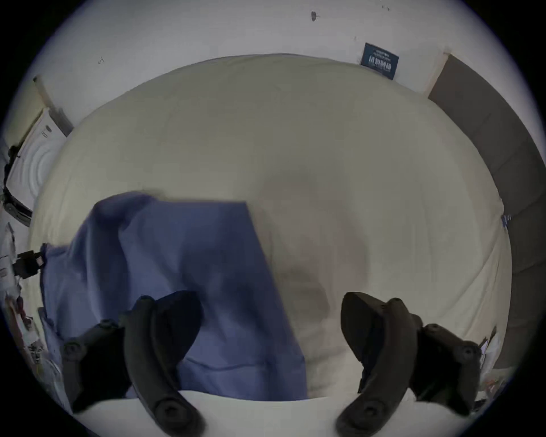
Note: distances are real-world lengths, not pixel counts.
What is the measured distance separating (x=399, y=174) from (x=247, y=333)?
22.6 centimetres

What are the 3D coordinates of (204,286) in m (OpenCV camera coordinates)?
(-0.052, 0.052, 0.109)

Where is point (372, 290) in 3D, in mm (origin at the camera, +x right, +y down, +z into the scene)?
(82, 59, 108)

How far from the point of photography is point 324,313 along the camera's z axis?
0.340 feet

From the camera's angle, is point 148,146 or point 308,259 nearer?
point 308,259

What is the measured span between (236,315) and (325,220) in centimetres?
10.2

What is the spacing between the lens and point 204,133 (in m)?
0.174

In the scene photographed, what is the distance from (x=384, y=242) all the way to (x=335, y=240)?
0.166 ft

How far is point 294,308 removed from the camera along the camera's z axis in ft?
0.345

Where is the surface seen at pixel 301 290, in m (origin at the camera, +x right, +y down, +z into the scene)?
(0.021, 0.053, 0.110)

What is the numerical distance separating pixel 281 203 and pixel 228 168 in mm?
65

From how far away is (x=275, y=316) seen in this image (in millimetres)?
104

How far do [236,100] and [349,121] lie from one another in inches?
6.97

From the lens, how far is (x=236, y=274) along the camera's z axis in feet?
0.370

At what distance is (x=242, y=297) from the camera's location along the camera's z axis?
10.7 cm

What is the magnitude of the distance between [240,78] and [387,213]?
1.208ft

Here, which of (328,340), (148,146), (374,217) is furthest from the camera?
(148,146)

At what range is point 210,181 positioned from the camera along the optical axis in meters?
0.145

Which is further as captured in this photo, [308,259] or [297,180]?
[297,180]

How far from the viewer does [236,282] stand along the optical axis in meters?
0.111

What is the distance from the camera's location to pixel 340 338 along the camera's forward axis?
9.5cm

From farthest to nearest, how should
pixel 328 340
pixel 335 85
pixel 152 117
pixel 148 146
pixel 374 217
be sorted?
1. pixel 335 85
2. pixel 152 117
3. pixel 148 146
4. pixel 374 217
5. pixel 328 340

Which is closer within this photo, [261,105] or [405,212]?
[405,212]
